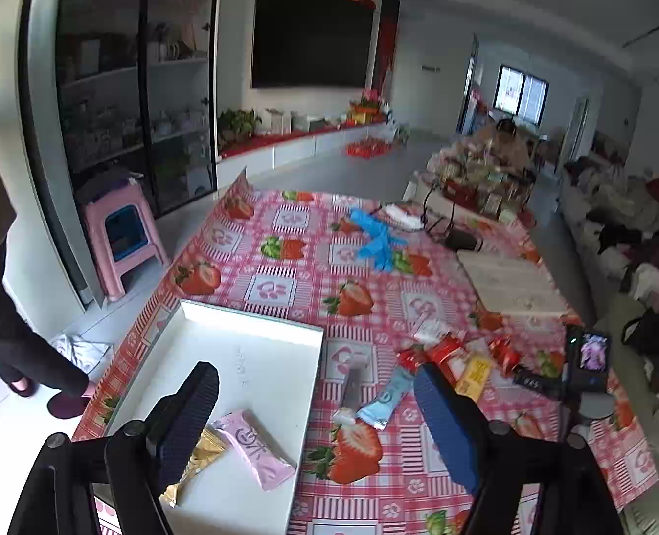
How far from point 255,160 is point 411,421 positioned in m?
2.071

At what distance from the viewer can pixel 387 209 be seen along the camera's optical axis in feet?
2.371

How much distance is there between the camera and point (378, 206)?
0.757m

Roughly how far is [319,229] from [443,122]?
5.300 metres

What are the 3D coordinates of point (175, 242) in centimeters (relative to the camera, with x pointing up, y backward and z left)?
(14.0, -142.1, 80.1)

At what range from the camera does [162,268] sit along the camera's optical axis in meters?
1.282

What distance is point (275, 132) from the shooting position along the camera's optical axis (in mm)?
2284

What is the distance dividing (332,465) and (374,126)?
3626 millimetres

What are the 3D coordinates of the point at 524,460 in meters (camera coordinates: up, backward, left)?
(-0.050, -0.055, -0.053)

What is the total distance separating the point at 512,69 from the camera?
14.949 feet

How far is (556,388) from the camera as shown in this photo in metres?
0.274

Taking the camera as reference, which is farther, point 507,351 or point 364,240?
point 364,240

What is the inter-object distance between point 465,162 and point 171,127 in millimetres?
1655

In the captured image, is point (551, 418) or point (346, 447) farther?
point (551, 418)

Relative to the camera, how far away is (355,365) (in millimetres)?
369

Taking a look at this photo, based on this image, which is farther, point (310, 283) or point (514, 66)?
point (514, 66)

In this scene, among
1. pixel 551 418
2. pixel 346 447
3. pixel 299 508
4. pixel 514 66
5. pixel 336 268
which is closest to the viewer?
pixel 299 508

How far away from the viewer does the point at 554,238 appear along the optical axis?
2.176 m

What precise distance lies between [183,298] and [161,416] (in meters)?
0.395

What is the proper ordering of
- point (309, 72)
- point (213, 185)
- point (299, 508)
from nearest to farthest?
point (299, 508)
point (213, 185)
point (309, 72)

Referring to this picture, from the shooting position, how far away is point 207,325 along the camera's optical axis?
0.393 meters

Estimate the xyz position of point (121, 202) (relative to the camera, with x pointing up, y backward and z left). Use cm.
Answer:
(28.1, -99.0, 84.1)

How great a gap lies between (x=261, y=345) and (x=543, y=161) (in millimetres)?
6612
